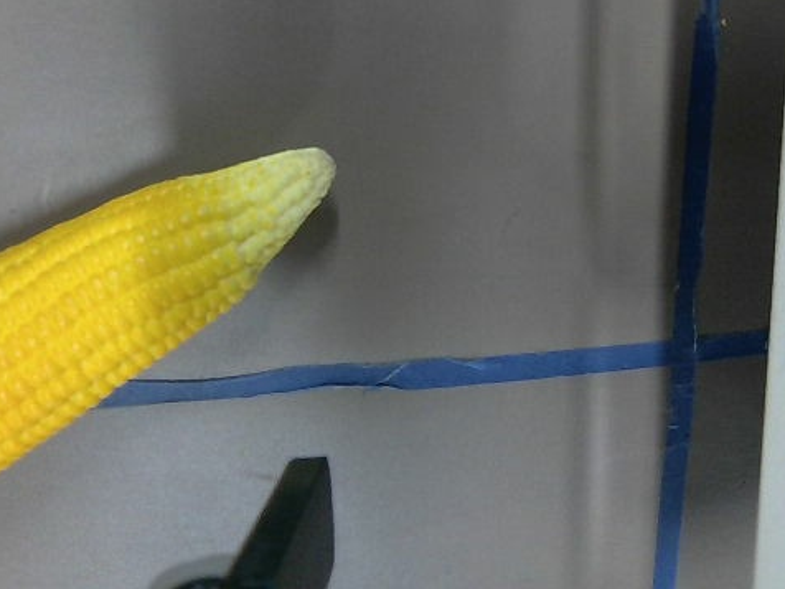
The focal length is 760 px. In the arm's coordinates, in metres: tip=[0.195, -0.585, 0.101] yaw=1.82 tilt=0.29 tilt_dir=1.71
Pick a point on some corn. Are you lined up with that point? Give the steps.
Corn: at (78, 307)
Where the gripper would land: (448, 322)
Error right in the image ~ -0.102 m
Error up in the image ~ 0.027 m
Image right, in the arm's axes = (cos(yaw), sin(yaw)) = (cos(1.82), sin(1.82)) = (-0.247, 0.969)
Image up, in the arm's axes = (-sin(yaw), cos(yaw)) = (-0.969, -0.247)
Move = error right * image right + error up * image up = -0.102 * (-0.247, 0.969) + 0.027 * (-0.969, -0.247) = (-0.001, -0.106) m
New position = tip + move = (0.195, -0.585) + (-0.001, -0.106) = (0.194, -0.691) m
Length of the move = sqrt((-0.001)**2 + (-0.106)**2) = 0.106 m
Lined up (within 0.02 m)? 0.106 >= 0.02, so no
